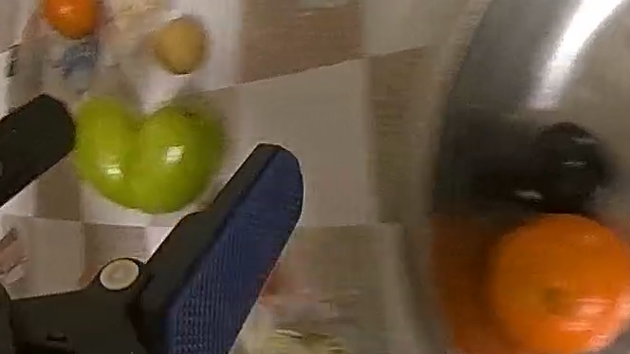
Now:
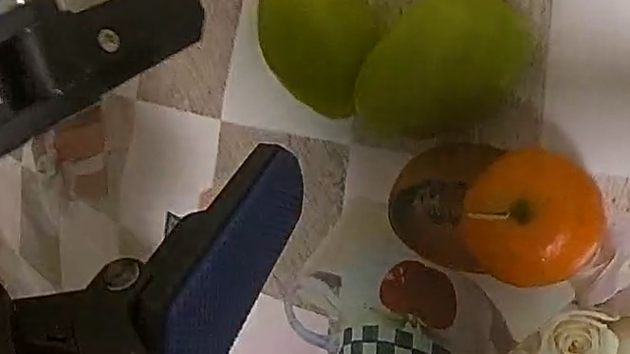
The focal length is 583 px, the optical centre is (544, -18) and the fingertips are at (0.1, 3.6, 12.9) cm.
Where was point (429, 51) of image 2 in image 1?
[150, 156]
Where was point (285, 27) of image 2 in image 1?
[86, 151]
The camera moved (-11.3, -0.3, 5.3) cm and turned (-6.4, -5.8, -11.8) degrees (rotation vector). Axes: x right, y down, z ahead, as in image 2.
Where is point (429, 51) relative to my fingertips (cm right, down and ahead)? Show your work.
Match in image 1: (150, 156)
Lens distortion: too large to triangulate
Depth by eye ≈ 15.0 cm
Right of the camera = (x - centre x) * depth / focal length = (429 - 544) * 15.0 / 583 = -3.0 cm
Down from the camera = (y - centre y) * depth / focal length = (51 - (-18)) * 15.0 / 583 = 1.8 cm
Offset = (right, down, depth) - fingertips = (-3.0, 1.8, 15.0) - (0.1, 3.6, 12.9) = (-3.1, -1.8, 2.1) cm
Between the fingers? no
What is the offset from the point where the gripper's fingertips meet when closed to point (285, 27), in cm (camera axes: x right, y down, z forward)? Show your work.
Match in image 1: (86, 151)
Lens distortion: too large to triangulate
Depth by eye ≈ 16.5 cm
Right of the camera ≈ -7.9 cm
Down from the camera ≈ 1.3 cm
Offset = (right, down, depth) - fingertips = (-7.9, 1.3, 16.5) - (0.1, 3.6, 12.9) = (-8.0, -2.3, 3.6) cm
Between the fingers? no
